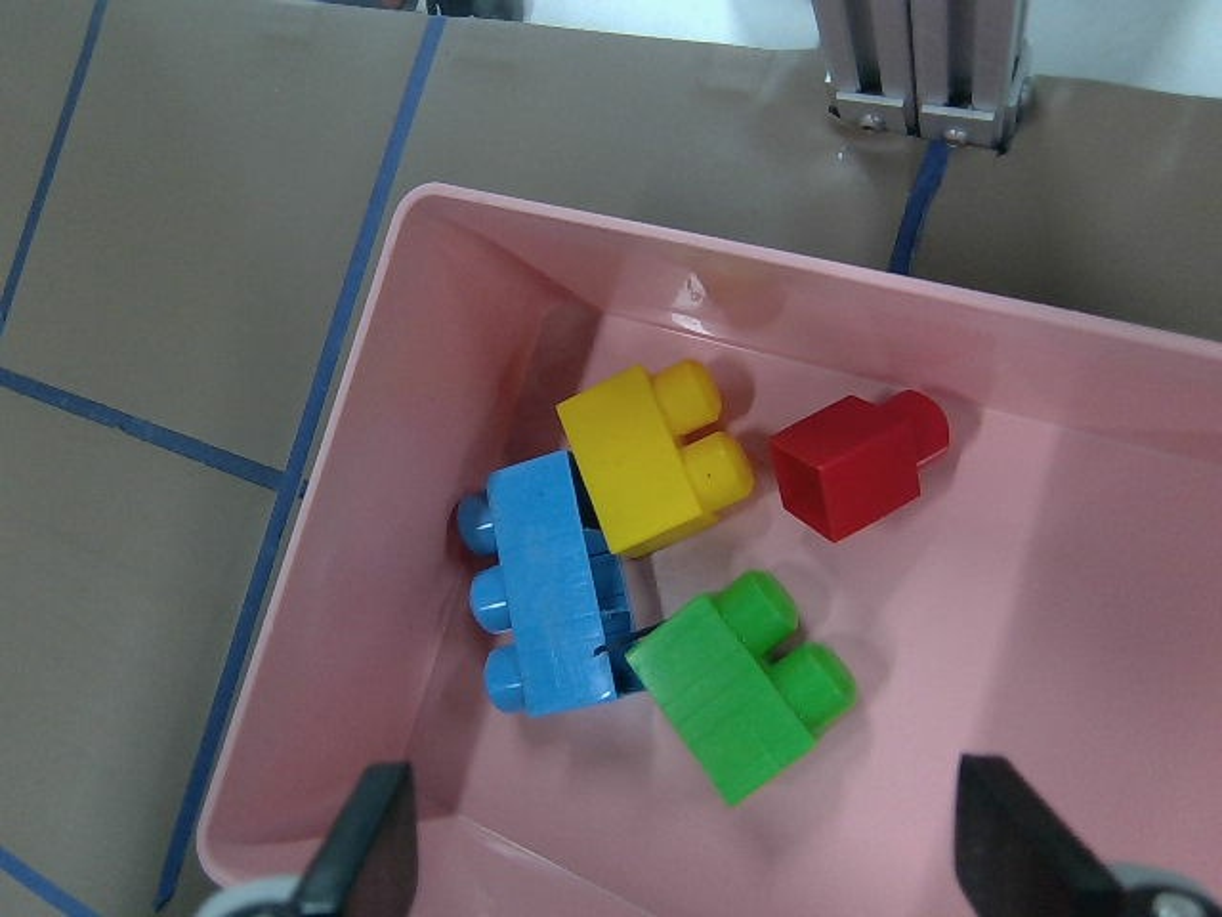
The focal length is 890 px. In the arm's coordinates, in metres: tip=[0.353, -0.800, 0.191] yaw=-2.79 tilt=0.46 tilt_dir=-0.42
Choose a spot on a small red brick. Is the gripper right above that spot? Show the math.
Small red brick: at (856, 467)
Going straight down, the gripper lands at: (801, 712)
Error right in the image: about 0.025 m
Error up in the image: about 0.079 m
Image right, in the arm's axes = (cos(yaw), sin(yaw)) = (cos(-2.79), sin(-2.79)) = (-0.939, -0.344)
Image up, in the arm's axes = (-sin(yaw), cos(yaw)) = (0.344, -0.939)
Move = error right * image right + error up * image up = 0.025 * (-0.939, -0.344) + 0.079 * (0.344, -0.939) = (0.004, -0.083) m
New position = tip + move = (0.353, -0.800) + (0.004, -0.083) = (0.357, -0.883) m
Distance to move = sqrt(0.004^2 + (-0.083)^2) = 0.083 m
Lined up (within 0.02 m)? 0.083 >= 0.02, so no
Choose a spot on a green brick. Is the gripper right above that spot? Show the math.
Green brick: at (736, 692)
Going straight down, the gripper lands at: (801, 712)
Error right in the image: about -0.022 m
Error up in the image: about 0.007 m
Image right, in the arm's axes = (cos(yaw), sin(yaw)) = (cos(-2.79), sin(-2.79)) = (-0.939, -0.344)
Image up, in the arm's axes = (-sin(yaw), cos(yaw)) = (0.344, -0.939)
Move = error right * image right + error up * image up = -0.022 * (-0.939, -0.344) + 0.007 * (0.344, -0.939) = (0.023, 0.001) m
New position = tip + move = (0.353, -0.800) + (0.023, 0.001) = (0.376, -0.799) m
Distance to move = sqrt(0.023^2 + 0.001^2) = 0.023 m
Lined up (within 0.02 m)? 0.023 >= 0.02, so no
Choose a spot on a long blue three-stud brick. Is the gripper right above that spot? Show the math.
Long blue three-stud brick: at (550, 583)
Going straight down, the gripper lands at: (801, 712)
Error right in the image: about -0.090 m
Error up in the image: about 0.047 m
Image right, in the arm's axes = (cos(yaw), sin(yaw)) = (cos(-2.79), sin(-2.79)) = (-0.939, -0.344)
Image up, in the arm's axes = (-sin(yaw), cos(yaw)) = (0.344, -0.939)
Move = error right * image right + error up * image up = -0.090 * (-0.939, -0.344) + 0.047 * (0.344, -0.939) = (0.101, -0.013) m
New position = tip + move = (0.353, -0.800) + (0.101, -0.013) = (0.454, -0.813) m
Distance to move = sqrt(0.101^2 + (-0.013)^2) = 0.102 m
Lined up (within 0.02 m)? 0.102 >= 0.02, so no
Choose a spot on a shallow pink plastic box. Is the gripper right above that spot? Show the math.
Shallow pink plastic box: at (1146, 575)
Going straight down, the gripper lands at: (801, 712)
Error right in the image: about 0.112 m
Error up in the image: about 0.042 m
Image right, in the arm's axes = (cos(yaw), sin(yaw)) = (cos(-2.79), sin(-2.79)) = (-0.939, -0.344)
Image up, in the arm's axes = (-sin(yaw), cos(yaw)) = (0.344, -0.939)
Move = error right * image right + error up * image up = 0.112 * (-0.939, -0.344) + 0.042 * (0.344, -0.939) = (-0.091, -0.078) m
New position = tip + move = (0.353, -0.800) + (-0.091, -0.078) = (0.262, -0.878) m
Distance to move = sqrt((-0.091)^2 + (-0.078)^2) = 0.120 m
Lined up (within 0.02 m)? 0.120 >= 0.02, so no
